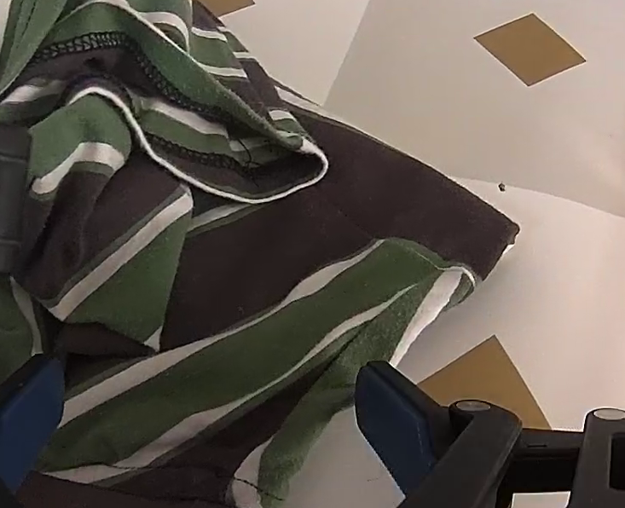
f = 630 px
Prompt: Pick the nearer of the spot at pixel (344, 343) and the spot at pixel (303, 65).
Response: The spot at pixel (344, 343)

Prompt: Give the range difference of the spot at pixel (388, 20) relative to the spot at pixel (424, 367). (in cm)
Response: 10.9 centimetres

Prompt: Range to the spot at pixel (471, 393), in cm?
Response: 18.5 centimetres

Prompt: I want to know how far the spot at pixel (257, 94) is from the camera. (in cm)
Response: 21.8 centimetres

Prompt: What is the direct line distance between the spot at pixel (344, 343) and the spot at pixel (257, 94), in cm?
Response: 9.4 centimetres

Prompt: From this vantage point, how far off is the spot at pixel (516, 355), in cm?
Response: 19.2 centimetres

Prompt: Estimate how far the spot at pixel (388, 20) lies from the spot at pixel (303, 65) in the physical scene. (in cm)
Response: 5.5 centimetres

